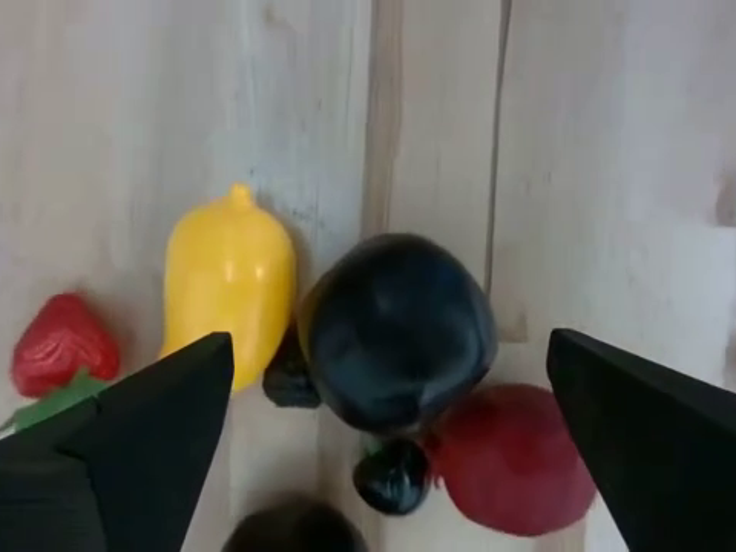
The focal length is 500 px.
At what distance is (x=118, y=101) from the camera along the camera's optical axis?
0.167 metres

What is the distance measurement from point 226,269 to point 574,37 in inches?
5.42

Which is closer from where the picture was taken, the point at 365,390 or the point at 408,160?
the point at 365,390

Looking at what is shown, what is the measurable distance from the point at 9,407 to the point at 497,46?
0.213 metres

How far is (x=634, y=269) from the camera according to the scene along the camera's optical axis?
0.576ft

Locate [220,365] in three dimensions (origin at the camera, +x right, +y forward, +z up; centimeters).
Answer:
(-2.9, 9.7, -1.8)

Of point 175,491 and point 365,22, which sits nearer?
point 175,491

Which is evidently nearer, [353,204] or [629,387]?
[629,387]

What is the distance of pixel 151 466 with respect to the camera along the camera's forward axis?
2.81 inches

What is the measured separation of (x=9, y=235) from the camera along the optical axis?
0.170 meters

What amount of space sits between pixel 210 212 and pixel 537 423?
11.5 centimetres

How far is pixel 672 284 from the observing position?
176 mm

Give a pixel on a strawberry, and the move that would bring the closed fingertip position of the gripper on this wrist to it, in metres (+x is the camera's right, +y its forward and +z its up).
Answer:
[60,341], offset (-0.106, 0.047, -0.003)

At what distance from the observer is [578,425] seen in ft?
0.320

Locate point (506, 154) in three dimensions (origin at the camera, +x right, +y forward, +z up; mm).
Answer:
(47, 171, 42)

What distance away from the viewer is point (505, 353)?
0.582 feet

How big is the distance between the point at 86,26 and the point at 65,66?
0.015 meters

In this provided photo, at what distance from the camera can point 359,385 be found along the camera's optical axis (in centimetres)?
12.9

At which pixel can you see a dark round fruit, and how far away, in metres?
[394,351], 0.126 metres
